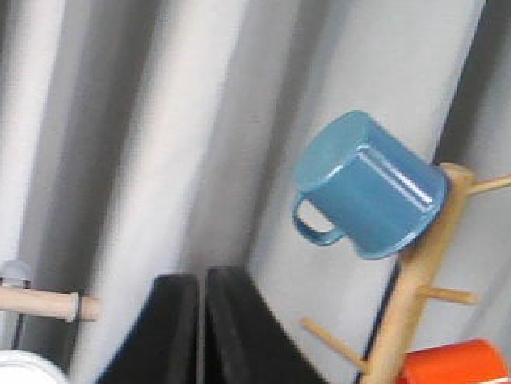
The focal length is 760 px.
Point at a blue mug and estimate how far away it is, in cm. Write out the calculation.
Pixel: (381, 196)
Edges: (304, 151), (417, 237)
Size in pixels = √((417 − 304)² + (237 − 151)²) = 142 px
Physical size ≈ 9.1 cm
Depth = focal length × physical size / size in pixels = 760 × 9.1 / 142 = 48.7 cm
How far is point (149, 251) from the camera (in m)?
0.581
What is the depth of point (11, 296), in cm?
43.0
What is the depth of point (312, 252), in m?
0.621
